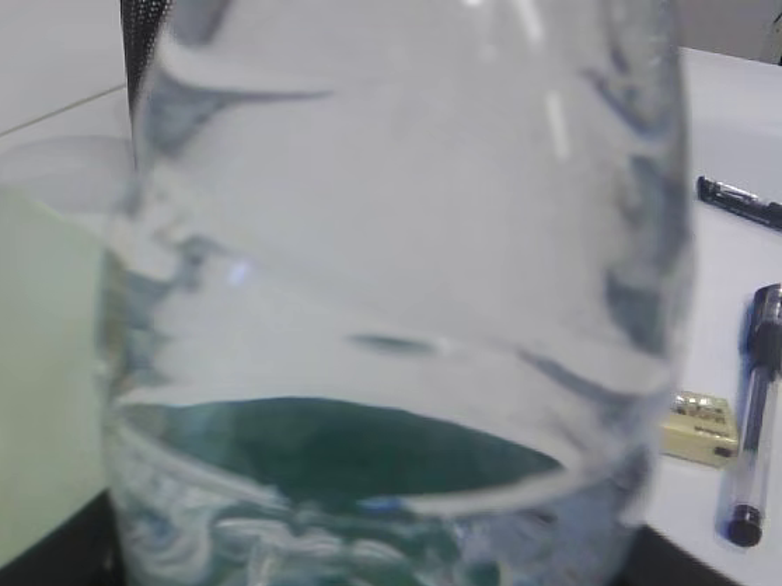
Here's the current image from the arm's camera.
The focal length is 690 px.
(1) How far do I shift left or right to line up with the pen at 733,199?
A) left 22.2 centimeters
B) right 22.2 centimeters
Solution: B) right 22.2 centimeters
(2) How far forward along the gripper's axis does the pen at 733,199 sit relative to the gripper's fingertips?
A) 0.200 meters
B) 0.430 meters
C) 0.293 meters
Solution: C) 0.293 meters
